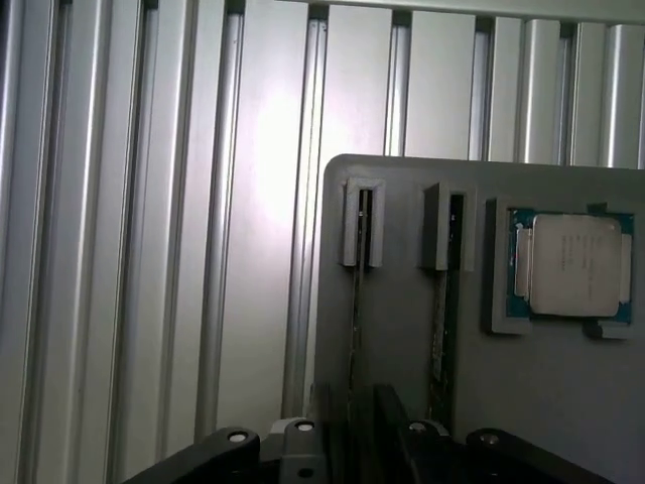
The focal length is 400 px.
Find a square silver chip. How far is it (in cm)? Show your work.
Pixel: (576, 247)
Edge pixels: (574, 316), (577, 215)
Size in pixels = √((577 − 574)² + (316 − 215)²) = 101 px
Physical size ≈ 4.2 cm
Depth = focal length × physical size ÷ size in pixels = 400 × 4.2 ÷ 101 = 16.6 cm
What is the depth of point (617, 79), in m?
0.19
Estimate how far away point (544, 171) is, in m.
0.18
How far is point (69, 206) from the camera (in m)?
0.18
